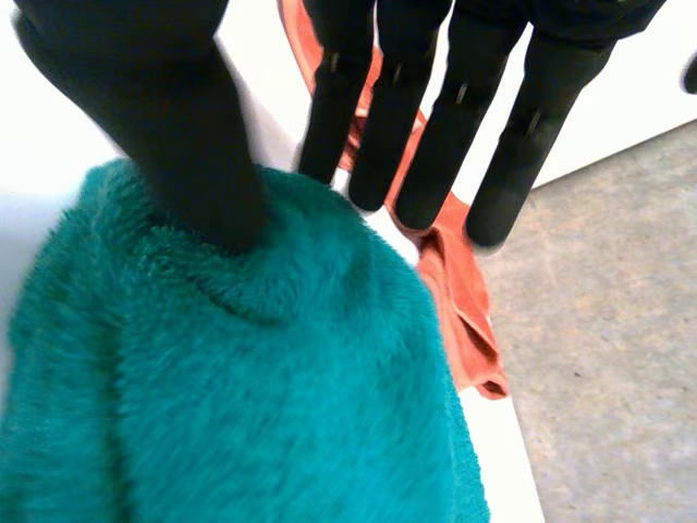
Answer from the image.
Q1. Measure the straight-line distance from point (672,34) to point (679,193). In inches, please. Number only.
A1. 9.5

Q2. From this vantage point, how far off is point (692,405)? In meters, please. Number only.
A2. 0.523

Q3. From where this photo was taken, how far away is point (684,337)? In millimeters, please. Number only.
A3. 563

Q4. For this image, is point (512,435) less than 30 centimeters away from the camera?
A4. no

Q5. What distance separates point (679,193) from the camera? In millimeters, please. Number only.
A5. 666

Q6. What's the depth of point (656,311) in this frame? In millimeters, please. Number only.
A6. 598

